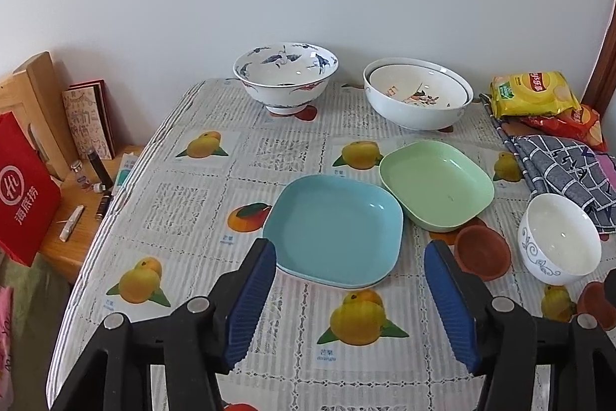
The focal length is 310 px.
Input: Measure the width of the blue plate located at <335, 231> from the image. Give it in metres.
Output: 0.146
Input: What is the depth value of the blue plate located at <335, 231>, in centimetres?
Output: 34.6
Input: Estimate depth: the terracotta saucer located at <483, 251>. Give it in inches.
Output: 13.0
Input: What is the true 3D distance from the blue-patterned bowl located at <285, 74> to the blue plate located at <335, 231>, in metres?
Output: 0.354
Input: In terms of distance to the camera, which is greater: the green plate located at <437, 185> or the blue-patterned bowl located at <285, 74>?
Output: blue-patterned bowl
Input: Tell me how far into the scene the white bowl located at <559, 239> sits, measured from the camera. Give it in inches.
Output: 13.3
